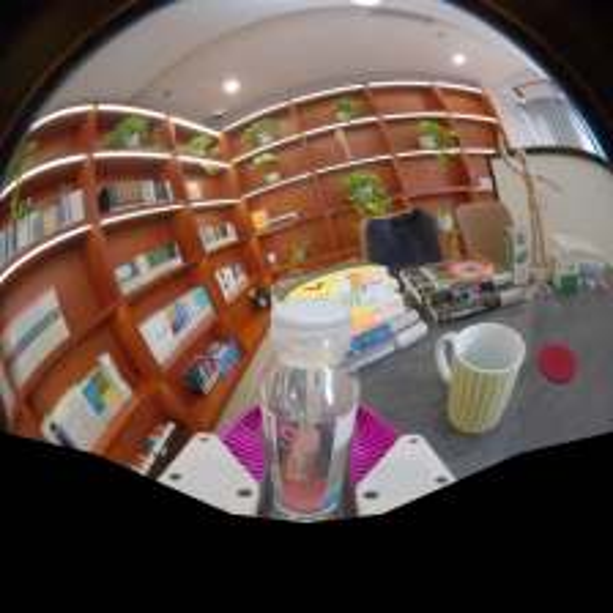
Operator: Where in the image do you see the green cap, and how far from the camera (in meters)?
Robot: no green cap visible
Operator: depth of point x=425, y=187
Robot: approximately 2.04 meters
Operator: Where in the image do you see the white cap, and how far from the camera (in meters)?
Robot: x=310, y=327, 0.08 meters
